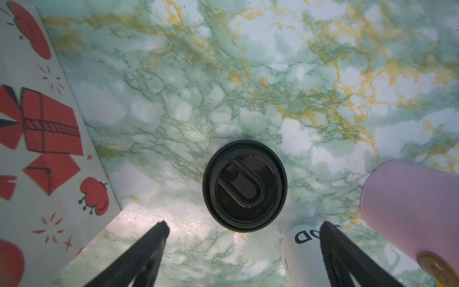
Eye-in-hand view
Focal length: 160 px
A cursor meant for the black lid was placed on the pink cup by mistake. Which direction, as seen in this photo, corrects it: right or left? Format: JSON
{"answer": "left"}
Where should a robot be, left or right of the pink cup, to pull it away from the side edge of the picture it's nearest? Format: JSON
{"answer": "left"}
